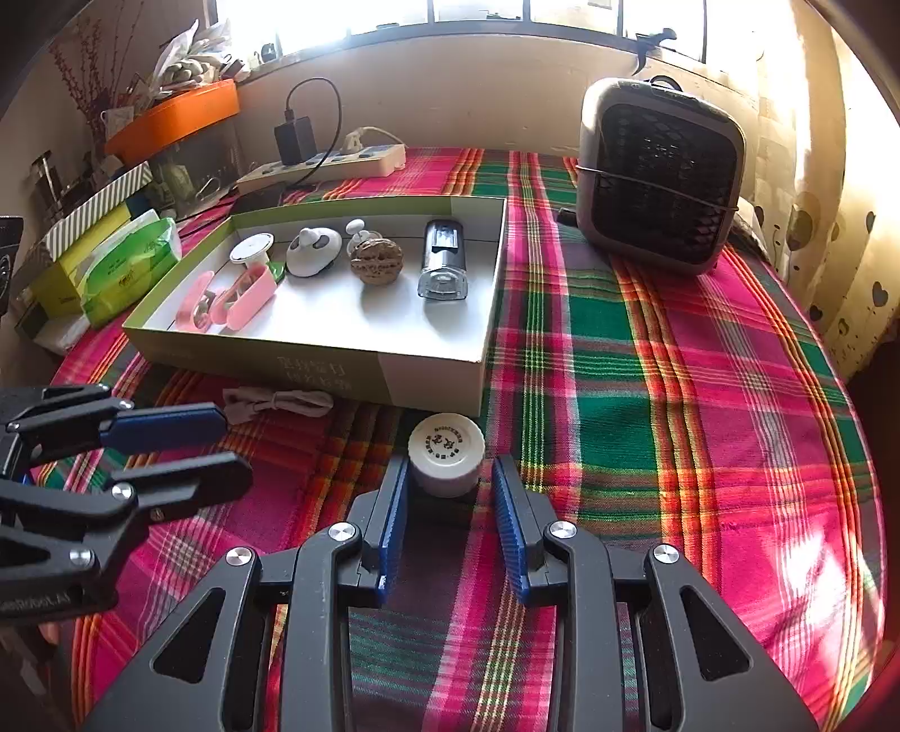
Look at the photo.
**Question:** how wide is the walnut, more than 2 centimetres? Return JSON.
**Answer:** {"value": true}

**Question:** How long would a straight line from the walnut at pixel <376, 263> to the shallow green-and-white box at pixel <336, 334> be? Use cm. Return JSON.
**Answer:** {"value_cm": 4.8}

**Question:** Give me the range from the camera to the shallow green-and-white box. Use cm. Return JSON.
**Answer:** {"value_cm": 18.2}

